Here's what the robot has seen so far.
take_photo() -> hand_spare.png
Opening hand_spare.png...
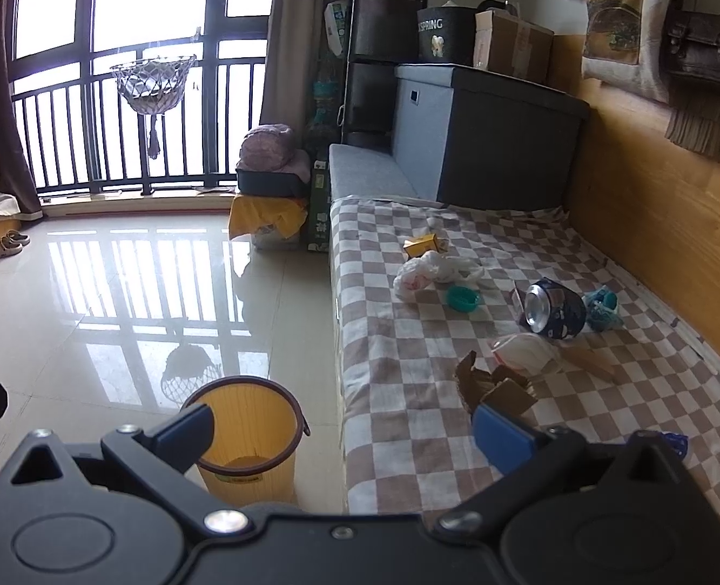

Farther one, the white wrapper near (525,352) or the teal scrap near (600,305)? The teal scrap.
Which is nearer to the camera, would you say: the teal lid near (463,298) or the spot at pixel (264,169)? The teal lid near (463,298).
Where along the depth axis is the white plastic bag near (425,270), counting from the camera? 0.585 m.
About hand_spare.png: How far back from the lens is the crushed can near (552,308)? 0.501 m.
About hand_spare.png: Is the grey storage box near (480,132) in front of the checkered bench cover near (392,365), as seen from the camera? No.
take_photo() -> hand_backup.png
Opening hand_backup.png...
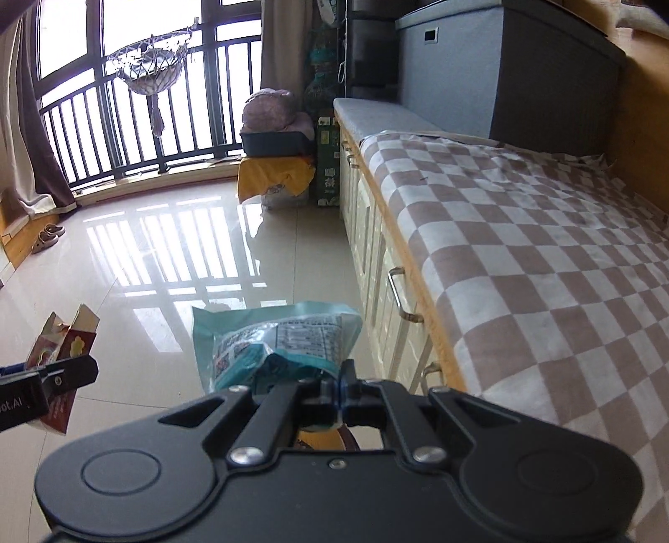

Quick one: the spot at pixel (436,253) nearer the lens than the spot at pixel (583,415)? No.
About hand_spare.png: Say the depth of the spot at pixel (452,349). 0.501 m.
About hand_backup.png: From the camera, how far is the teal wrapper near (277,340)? 0.123 m.
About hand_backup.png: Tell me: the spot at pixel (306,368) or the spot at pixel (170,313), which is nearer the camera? The spot at pixel (306,368).
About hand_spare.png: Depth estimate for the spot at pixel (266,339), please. 1.342 m.
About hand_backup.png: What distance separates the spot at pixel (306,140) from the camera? 1.242 m.
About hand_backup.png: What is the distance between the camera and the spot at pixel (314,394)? 0.100 m.
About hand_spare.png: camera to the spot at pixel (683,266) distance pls 0.559 m.
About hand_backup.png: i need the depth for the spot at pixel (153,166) 1.751 m.
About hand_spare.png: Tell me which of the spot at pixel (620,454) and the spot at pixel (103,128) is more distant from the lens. The spot at pixel (103,128).
